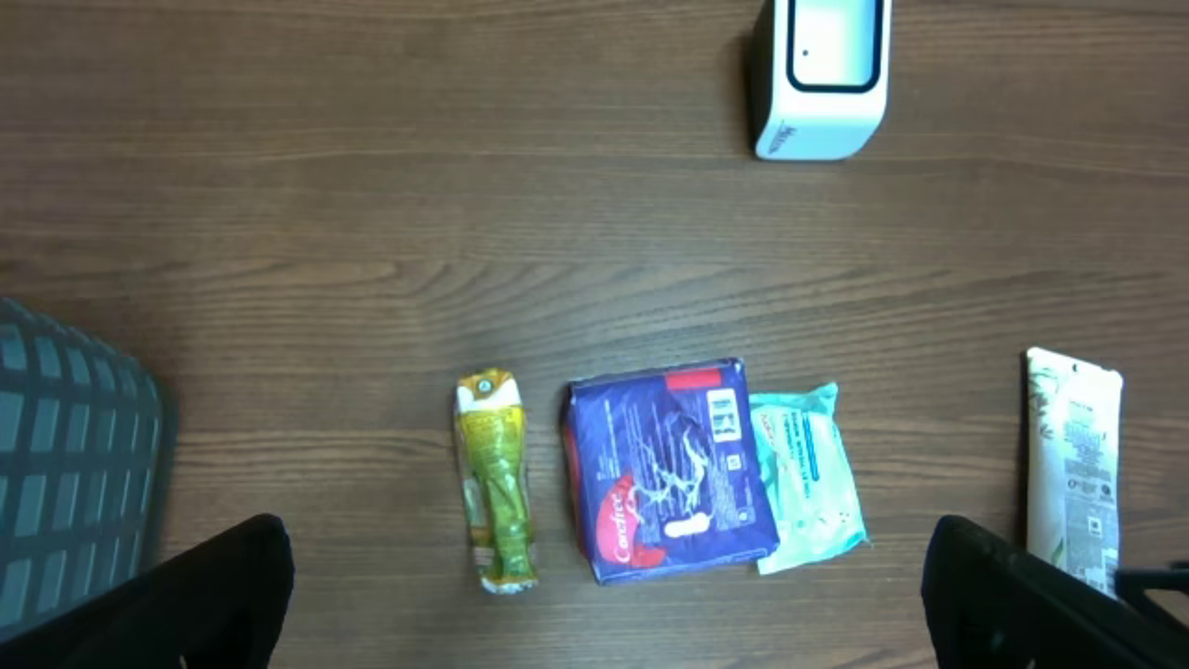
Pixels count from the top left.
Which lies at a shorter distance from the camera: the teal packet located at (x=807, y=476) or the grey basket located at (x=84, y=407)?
the grey basket
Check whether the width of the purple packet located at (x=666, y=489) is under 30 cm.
yes
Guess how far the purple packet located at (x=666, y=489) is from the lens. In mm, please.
approx. 376 mm
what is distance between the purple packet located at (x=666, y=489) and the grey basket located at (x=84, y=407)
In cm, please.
approx. 32.1 cm
